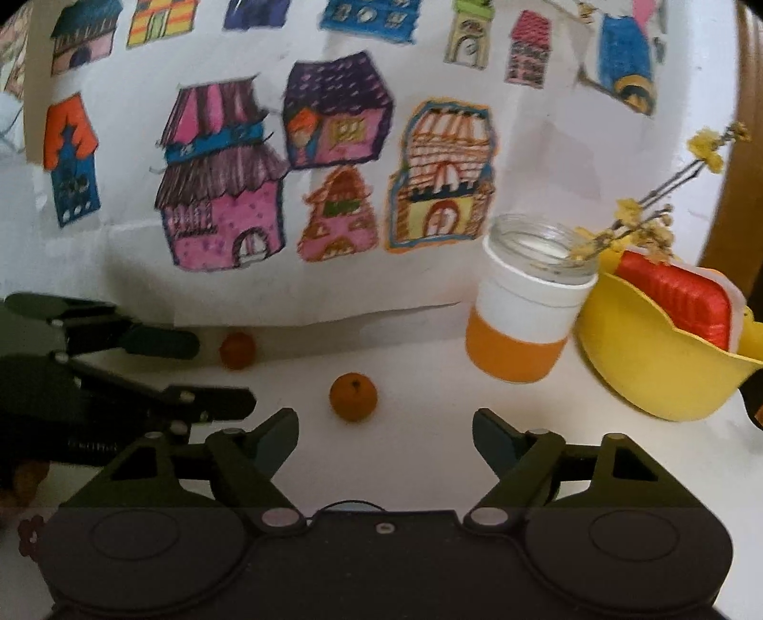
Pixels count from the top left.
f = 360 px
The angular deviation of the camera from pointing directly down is 56°.
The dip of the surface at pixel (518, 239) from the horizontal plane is 16°.
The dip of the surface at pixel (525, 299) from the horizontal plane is 84°.
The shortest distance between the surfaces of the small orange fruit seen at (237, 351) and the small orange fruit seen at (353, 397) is 6 cm.
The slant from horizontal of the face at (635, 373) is 70°.
